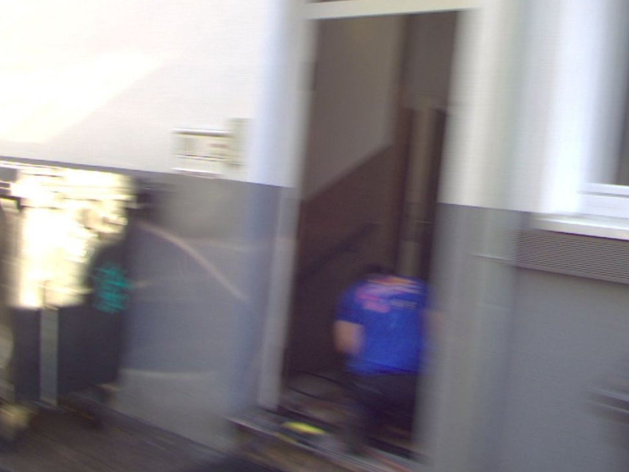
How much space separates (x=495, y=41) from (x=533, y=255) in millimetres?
876

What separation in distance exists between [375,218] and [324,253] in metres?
0.54

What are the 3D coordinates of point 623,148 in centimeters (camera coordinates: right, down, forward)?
(127, -35, 254)

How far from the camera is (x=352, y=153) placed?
5.00 m

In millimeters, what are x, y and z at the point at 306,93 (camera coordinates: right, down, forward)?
(-35, -762, 3615)

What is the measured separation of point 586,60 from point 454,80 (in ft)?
11.2

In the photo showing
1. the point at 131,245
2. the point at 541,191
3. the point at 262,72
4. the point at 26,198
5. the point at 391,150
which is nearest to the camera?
the point at 541,191

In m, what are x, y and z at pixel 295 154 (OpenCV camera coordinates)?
(-0.10, -0.43, 3.60)

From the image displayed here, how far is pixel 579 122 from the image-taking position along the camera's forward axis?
2531 mm

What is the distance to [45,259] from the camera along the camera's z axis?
3.25 meters

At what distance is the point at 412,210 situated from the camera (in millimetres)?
5470

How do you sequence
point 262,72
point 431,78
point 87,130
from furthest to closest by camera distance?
1. point 431,78
2. point 87,130
3. point 262,72

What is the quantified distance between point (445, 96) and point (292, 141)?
279 centimetres

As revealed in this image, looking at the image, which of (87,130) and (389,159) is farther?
(389,159)

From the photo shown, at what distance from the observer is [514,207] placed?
2.52 metres

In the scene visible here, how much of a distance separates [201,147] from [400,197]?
83.5 inches

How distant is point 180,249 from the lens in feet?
12.1

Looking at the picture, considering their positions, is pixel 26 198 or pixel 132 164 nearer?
pixel 26 198

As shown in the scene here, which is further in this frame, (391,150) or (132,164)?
(391,150)

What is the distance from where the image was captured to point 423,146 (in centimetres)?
522

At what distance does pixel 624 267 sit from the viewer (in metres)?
2.26

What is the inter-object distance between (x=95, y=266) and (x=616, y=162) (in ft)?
8.36

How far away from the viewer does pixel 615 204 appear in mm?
2553
